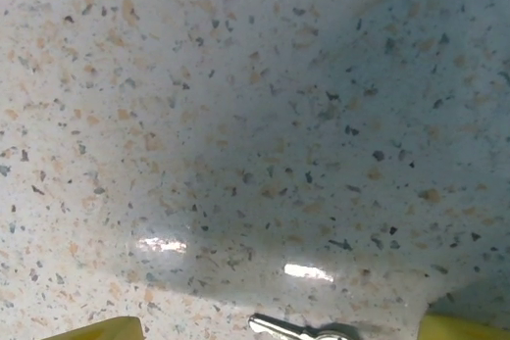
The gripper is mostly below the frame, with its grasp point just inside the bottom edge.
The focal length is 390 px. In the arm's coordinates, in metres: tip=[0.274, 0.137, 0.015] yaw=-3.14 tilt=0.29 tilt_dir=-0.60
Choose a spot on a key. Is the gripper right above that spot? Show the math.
Key: pixel (292, 334)
Where the gripper would land: (286, 317)
Offset right in the image ~ 0.001 m
Offset up in the image ~ -0.006 m
Image right, in the arm's axes = (cos(yaw), sin(yaw)) = (cos(-3.14), sin(-3.14)) = (-1.000, -0.002)
Image up, in the arm's axes = (-sin(yaw), cos(yaw)) = (0.002, -1.000)
Move = offset right * image right + offset up * image up = 0.001 * (-1.000, -0.002) + (-0.006) * (0.002, -1.000) = (-0.001, 0.006) m
Target = tip + move = (0.274, 0.137) + (-0.001, 0.006) = (0.273, 0.143) m
Length of the move = sqrt((-0.001)**2 + 0.006**2) = 0.006 m
Lined up (within 0.02 m)? 0.006 < 0.02, so yes
